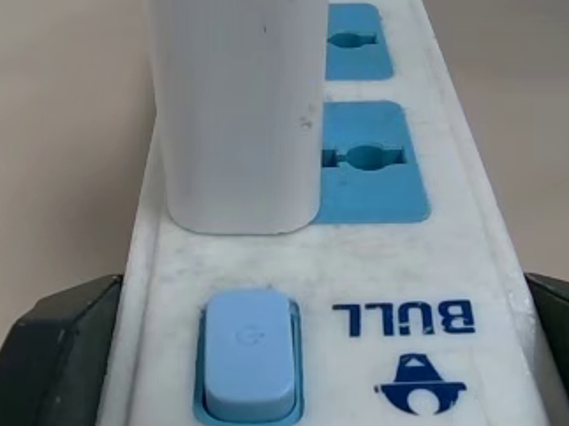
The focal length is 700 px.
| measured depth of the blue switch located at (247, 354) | 81 mm. |
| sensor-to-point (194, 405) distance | 79 mm. |
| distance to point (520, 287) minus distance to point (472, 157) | -25 mm. |
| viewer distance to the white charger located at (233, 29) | 84 mm. |
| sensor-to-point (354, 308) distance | 92 mm. |
